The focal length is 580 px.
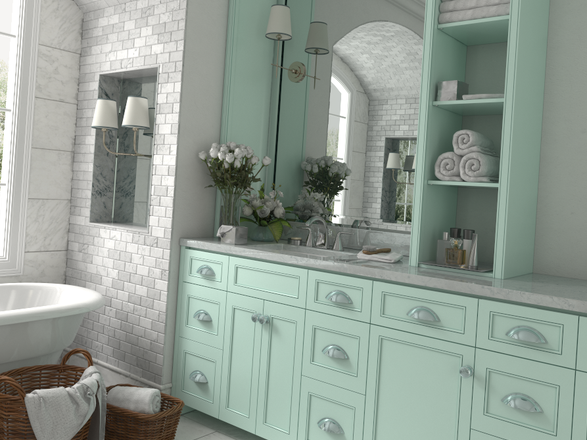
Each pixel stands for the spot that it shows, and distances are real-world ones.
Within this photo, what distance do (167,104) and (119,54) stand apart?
68cm

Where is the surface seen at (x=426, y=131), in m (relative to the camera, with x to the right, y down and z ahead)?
(0.69, -0.46, 2.99)

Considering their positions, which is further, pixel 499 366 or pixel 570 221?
pixel 570 221

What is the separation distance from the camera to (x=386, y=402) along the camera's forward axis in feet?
9.24

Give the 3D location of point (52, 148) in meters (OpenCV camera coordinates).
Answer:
(-1.78, -0.53, 4.33)

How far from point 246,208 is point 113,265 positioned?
3.45ft

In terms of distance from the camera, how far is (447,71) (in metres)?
3.13

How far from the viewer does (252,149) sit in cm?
414

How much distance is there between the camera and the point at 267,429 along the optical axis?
10.8 ft

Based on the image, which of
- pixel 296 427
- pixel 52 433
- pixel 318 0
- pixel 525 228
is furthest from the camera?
pixel 318 0

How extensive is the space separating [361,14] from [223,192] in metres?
1.50

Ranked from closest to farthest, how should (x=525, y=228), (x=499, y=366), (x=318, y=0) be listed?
(x=499, y=366) < (x=525, y=228) < (x=318, y=0)

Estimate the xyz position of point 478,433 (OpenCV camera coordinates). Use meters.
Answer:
(0.79, 0.91, 2.53)

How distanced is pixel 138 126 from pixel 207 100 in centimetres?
48

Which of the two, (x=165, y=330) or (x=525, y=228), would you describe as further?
(x=165, y=330)

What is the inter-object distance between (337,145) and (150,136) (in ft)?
4.42

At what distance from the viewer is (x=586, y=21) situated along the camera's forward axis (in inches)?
114

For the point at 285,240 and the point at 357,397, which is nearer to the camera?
the point at 357,397

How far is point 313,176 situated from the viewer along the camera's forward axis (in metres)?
4.00

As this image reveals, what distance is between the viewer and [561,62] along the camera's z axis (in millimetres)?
2963

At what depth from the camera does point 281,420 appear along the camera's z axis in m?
3.24

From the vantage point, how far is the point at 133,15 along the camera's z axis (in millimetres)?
4000

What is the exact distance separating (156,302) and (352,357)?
146 cm
